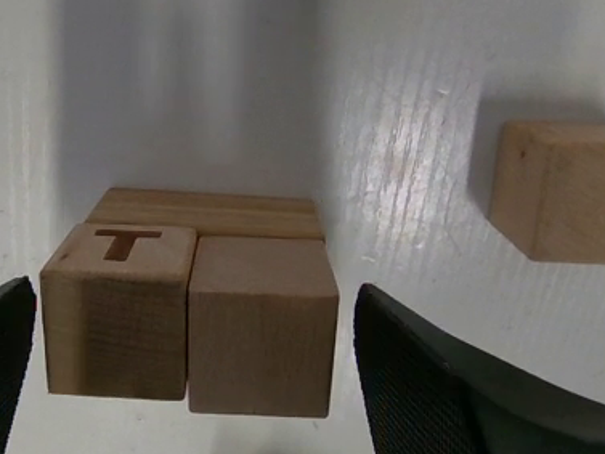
the plain cube grasp width:
1 inch
the plain cube observed depth:
5 inches
